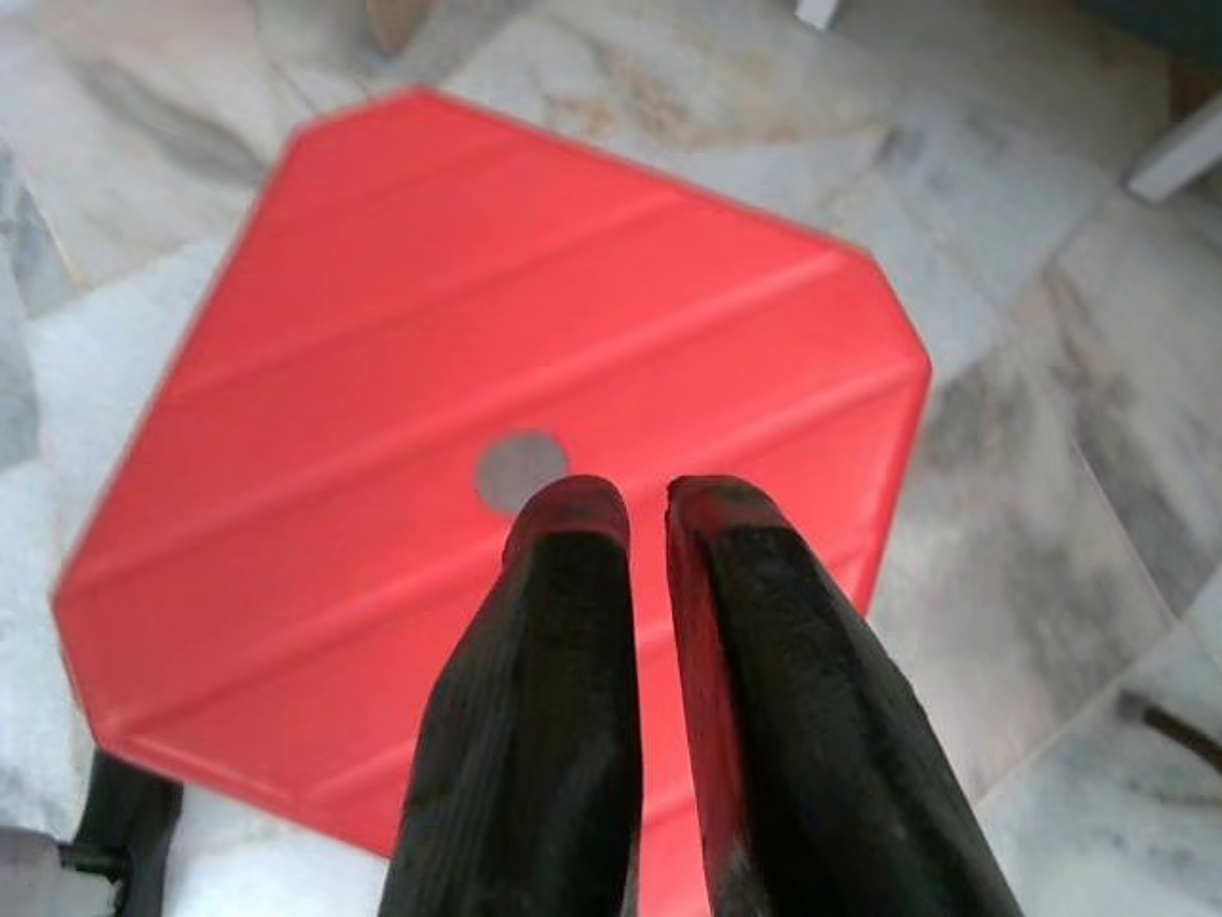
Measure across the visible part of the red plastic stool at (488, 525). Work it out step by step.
True size ≈ 25.7 cm
Edges: (370, 849), (621, 163)
Size in pixels = √((621 - 370)² + (849 - 163)²) = 730 px
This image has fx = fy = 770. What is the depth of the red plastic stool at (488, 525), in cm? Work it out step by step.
Distance from the camera = focal length · true size / size in pixels = 770 · 25.7 / 730 = 27.1 cm
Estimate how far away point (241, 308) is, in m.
0.278
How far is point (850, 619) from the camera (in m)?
0.065
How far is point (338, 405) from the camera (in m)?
0.270
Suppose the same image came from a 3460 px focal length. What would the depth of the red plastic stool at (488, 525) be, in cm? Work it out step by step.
Distance from the camera = focal length · true size / size in pixels = 3460 · 25.7 / 730 = 121.8 cm
